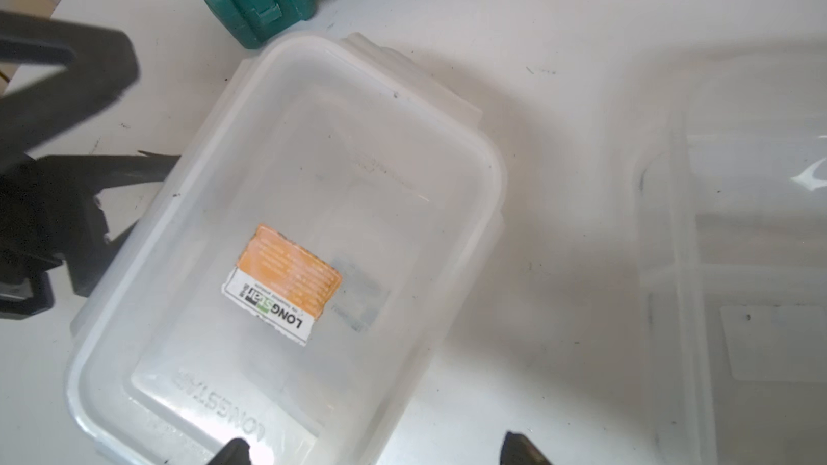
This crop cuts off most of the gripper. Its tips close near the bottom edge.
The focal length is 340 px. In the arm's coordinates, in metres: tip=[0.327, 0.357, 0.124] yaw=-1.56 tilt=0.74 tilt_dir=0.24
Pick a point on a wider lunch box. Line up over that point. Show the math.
Wider lunch box: at (747, 309)
Spot straight below the gripper: (410, 409)
Gap right in the image ≈ 0.179 m
Gap up in the image ≈ 0.050 m
Image right, in the arm's axes = (cos(yaw), sin(yaw)) = (cos(-1.56), sin(-1.56)) = (0.011, -1.000)
Image up, in the arm's axes = (-sin(yaw), cos(yaw)) = (1.000, 0.011)
Move = gap right * image right + gap up * image up = 0.179 * (0.011, -1.000) + 0.050 * (1.000, 0.011) = (0.052, -0.178) m
Goal = tip + move = (0.327, 0.357) + (0.052, -0.178) = (0.379, 0.179) m
Length of the move = sqrt(0.052^2 + (-0.178)^2) = 0.185 m
Already lined up (within 0.02 m)? 0.185 >= 0.02, so no
